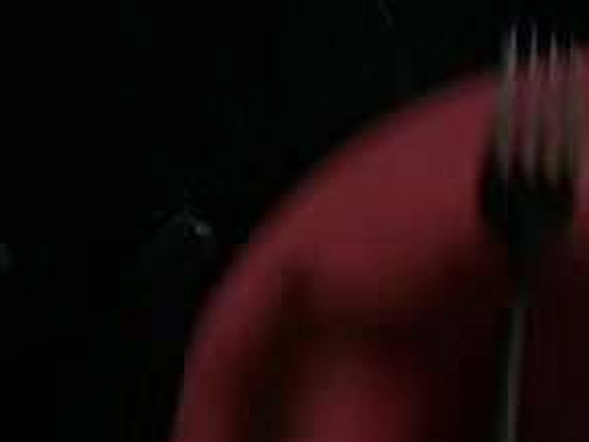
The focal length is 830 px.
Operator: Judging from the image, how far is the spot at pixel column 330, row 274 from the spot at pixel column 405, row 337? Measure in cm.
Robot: 2.3 cm.
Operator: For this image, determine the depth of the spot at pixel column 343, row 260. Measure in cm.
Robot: 19.5 cm.
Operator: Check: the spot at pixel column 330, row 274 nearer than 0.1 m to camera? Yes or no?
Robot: No.
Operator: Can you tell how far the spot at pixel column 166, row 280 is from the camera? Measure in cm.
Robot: 9.7 cm.
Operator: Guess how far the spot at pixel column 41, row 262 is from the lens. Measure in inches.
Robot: 9.7 in.
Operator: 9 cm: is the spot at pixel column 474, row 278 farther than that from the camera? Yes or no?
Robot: Yes.
